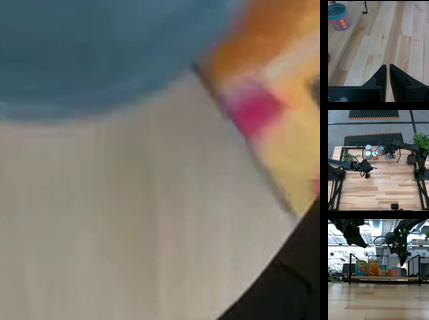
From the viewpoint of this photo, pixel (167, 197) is 19 centimeters away.
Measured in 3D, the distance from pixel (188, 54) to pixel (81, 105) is 2 centimeters.
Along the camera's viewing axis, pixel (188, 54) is 11 centimeters out.
